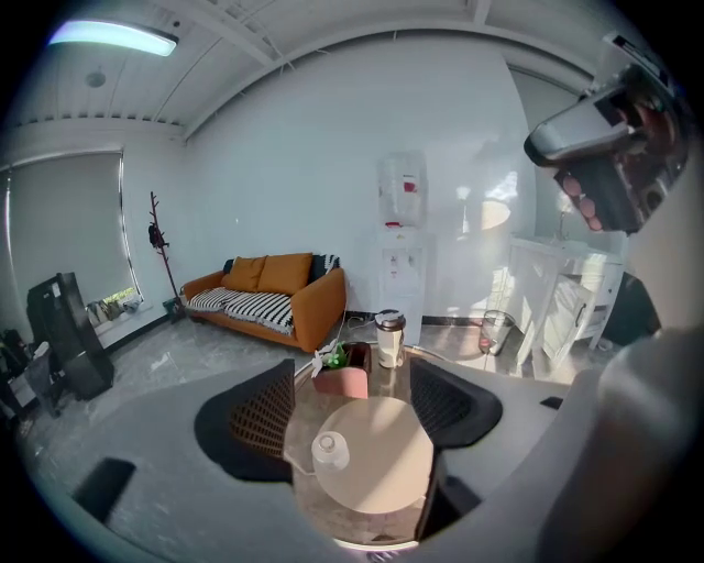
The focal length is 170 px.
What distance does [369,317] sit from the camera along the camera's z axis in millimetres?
1590

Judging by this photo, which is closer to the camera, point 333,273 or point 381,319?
point 381,319

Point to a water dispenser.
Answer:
(404, 253)

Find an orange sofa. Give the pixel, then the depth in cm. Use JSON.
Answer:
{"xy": [270, 296], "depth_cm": 134.4}

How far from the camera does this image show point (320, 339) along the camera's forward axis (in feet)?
3.66

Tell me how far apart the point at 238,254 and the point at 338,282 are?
1409mm

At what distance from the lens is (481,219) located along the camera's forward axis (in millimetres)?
1041

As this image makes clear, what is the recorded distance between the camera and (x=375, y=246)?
134.4 centimetres

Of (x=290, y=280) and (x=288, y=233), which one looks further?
(x=288, y=233)

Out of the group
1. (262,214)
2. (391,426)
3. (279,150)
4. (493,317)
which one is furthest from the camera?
(262,214)

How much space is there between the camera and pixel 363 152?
3.666ft

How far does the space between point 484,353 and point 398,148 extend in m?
1.68

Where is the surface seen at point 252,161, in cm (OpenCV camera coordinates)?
(-105.1, -125.5, 138.3)

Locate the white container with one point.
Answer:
(331, 448)

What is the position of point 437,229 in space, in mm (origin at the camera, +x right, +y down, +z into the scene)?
(655, -386, 1167)

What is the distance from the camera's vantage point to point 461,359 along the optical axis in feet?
3.31

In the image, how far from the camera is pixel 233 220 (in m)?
1.69

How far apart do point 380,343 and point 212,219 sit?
2.56 m

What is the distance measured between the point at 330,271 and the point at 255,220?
1033mm

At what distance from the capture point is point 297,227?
4.860ft
